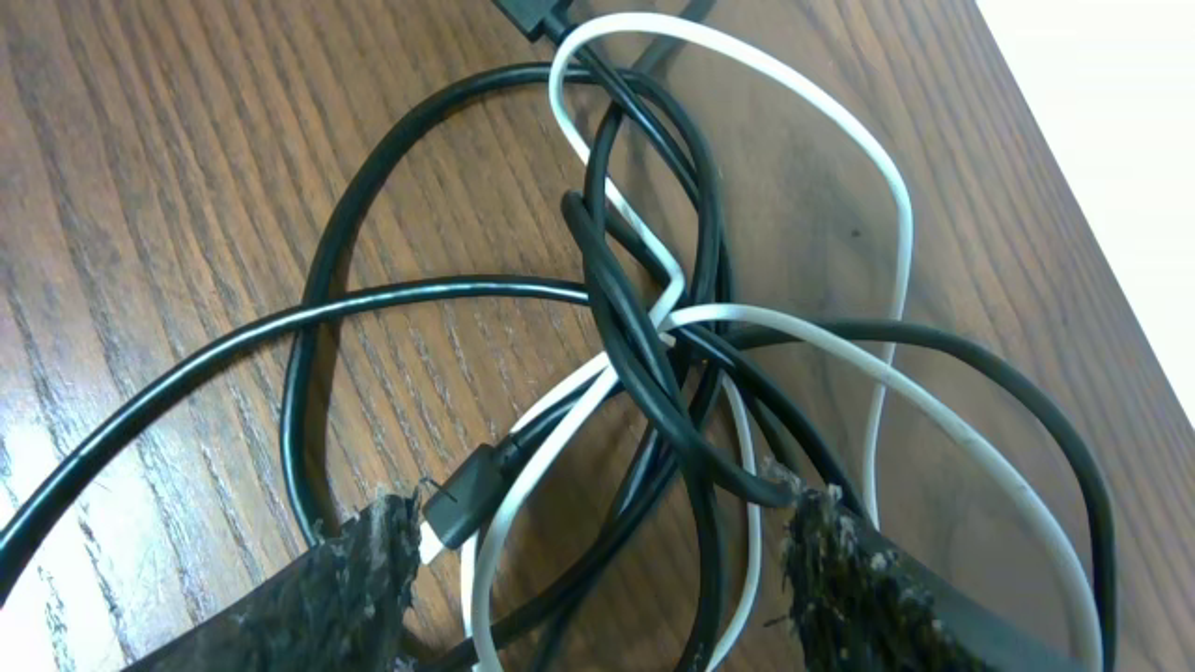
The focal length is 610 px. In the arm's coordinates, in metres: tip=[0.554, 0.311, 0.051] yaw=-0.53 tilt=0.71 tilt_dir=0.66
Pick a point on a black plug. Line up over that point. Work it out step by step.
Black plug: at (467, 495)
Where the gripper would land: (525, 525)
Offset right in the image ~ -0.016 m
Offset up in the image ~ 0.008 m
Image right, in the arm's axes = (cos(yaw), sin(yaw)) = (cos(-0.53), sin(-0.53)) = (0.863, -0.506)
Image up, in the arm's axes = (-sin(yaw), cos(yaw)) = (0.506, 0.863)
Move = offset right * image right + offset up * image up = -0.016 * (0.863, -0.506) + 0.008 * (0.506, 0.863) = (-0.010, 0.015) m
Target = tip + move = (0.554, 0.311) + (-0.010, 0.015) = (0.544, 0.326) m
Distance to move = sqrt((-0.010)**2 + 0.015**2) = 0.018 m
Lined up before moving (within 0.02 m)? 0.018 < 0.02, so yes
